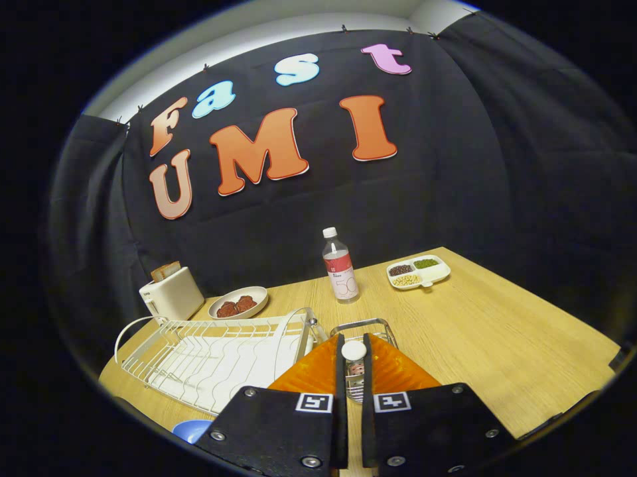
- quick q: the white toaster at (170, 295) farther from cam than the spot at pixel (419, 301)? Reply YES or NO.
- YES
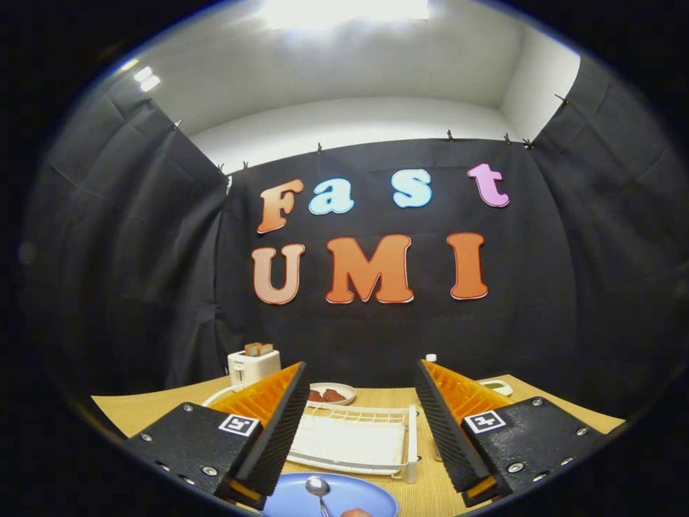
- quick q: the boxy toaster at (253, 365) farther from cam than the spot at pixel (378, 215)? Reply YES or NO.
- NO
